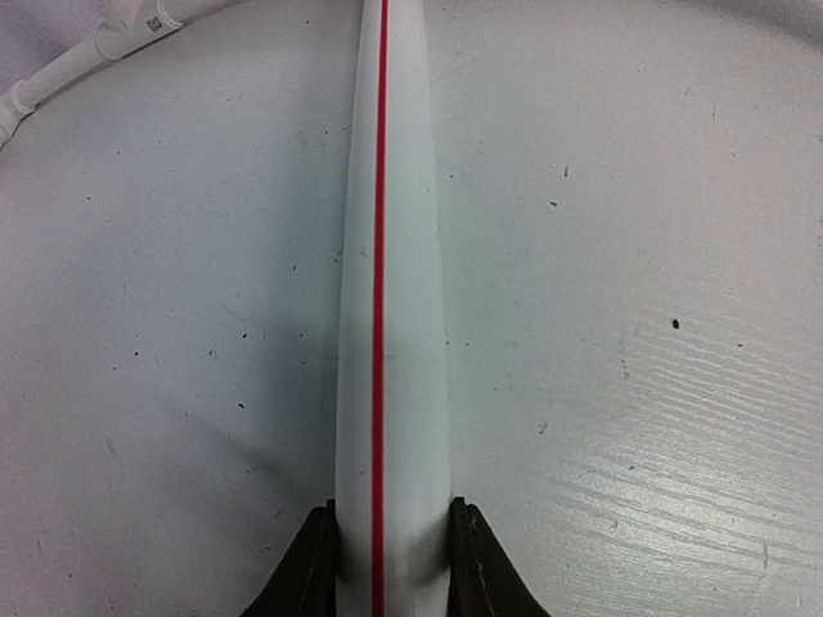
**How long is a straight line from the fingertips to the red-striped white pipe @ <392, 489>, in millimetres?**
That's about 9 millimetres.

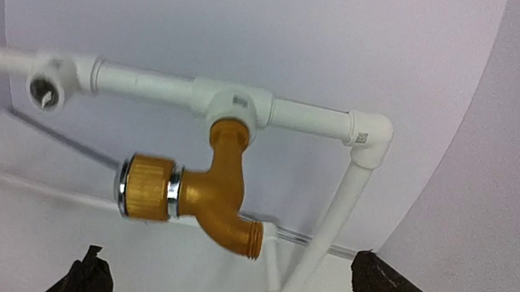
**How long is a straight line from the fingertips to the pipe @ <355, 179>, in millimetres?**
That's about 199 millimetres.

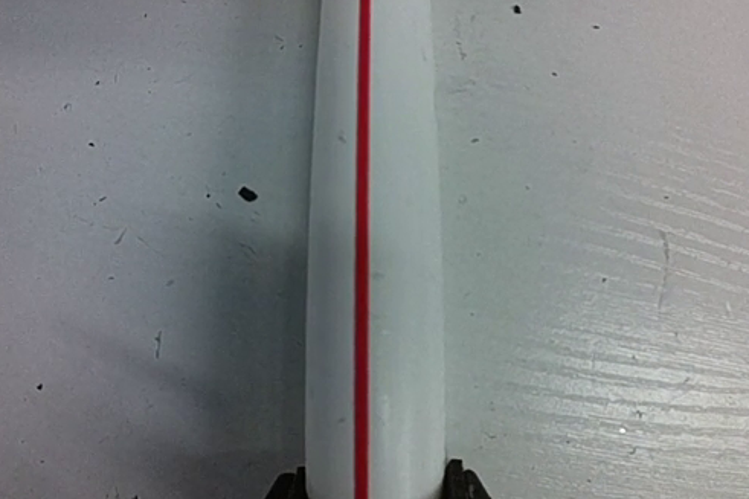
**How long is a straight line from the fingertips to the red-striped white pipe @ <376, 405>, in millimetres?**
That's about 23 millimetres.

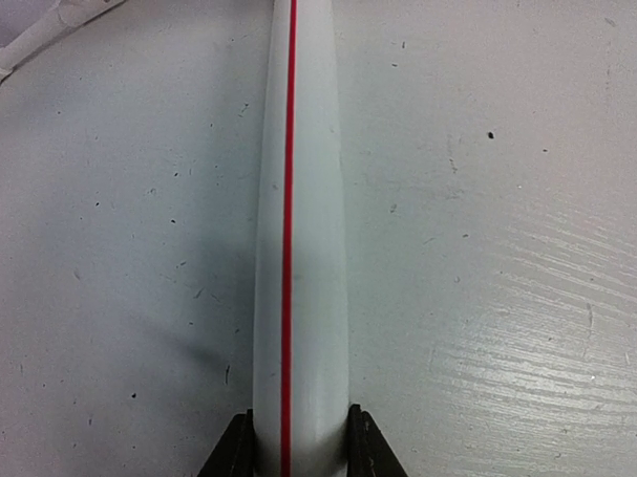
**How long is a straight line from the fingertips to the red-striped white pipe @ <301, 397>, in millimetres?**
That's about 14 millimetres.

